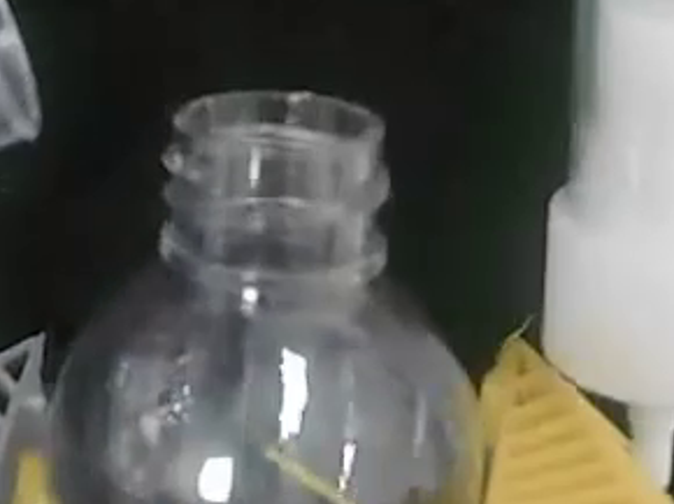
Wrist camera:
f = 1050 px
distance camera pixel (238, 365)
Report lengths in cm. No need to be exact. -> roughly 10cm
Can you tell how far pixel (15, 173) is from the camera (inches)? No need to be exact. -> roughly 4in
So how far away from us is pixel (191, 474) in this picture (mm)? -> roughly 99mm
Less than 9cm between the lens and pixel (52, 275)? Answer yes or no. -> no
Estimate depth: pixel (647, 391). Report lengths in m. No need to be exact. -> roughly 0.11m
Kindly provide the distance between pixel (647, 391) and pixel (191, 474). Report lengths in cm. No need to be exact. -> roughly 5cm
